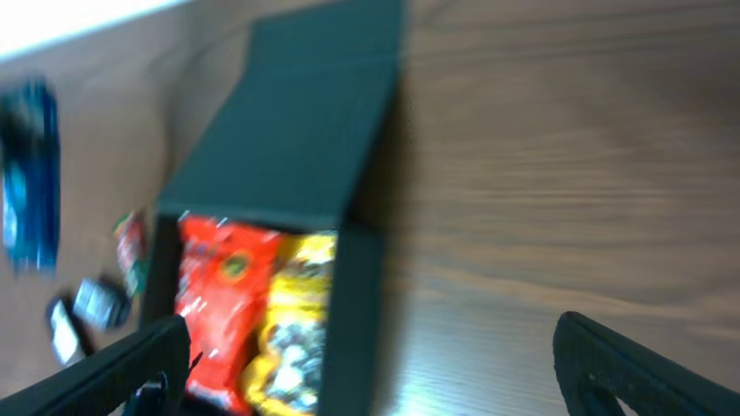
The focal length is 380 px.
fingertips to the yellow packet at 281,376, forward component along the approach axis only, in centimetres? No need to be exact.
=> 15 centimetres.
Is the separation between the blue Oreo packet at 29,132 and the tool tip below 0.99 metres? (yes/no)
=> Yes.
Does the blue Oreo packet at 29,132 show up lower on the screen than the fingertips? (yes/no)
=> No.
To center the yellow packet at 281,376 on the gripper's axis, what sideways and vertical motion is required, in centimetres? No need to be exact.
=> Left 7 centimetres / down 18 centimetres.
